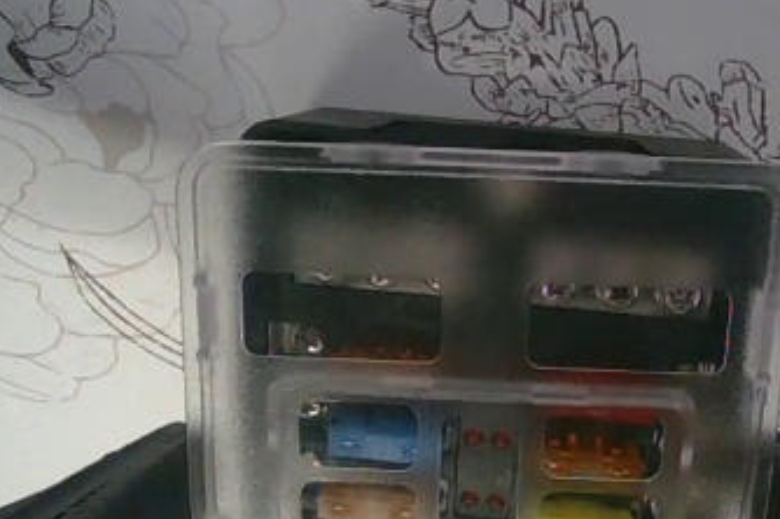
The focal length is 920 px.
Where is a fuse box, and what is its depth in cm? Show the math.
Pixel: (484, 375)
Endpoints: (192, 419), (768, 438)
Size in the image = √((768 − 192)² + (438 − 419)²) = 576 px
True size ≈ 8.0 cm
Depth = focal length × true size ÷ size in the image = 920 × 8.0 ÷ 576 = 12.8 cm
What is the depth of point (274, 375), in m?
0.13
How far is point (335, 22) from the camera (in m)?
0.17
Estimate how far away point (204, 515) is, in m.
0.13
